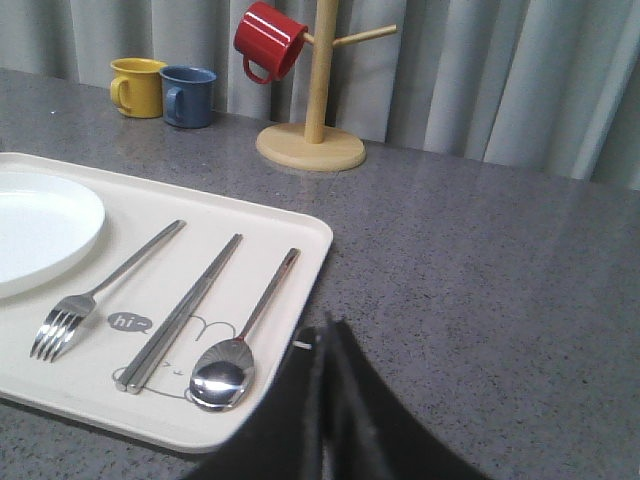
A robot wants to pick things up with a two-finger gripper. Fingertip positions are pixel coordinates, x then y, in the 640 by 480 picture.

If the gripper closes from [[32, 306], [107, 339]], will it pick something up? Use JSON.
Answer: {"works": true}

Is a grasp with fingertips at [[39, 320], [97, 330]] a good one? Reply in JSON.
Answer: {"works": true}

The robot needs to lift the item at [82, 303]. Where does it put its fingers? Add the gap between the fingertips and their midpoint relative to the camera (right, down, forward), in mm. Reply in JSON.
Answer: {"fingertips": [[38, 317], [99, 331]], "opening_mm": 44, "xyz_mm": [-167, 65, 334]}

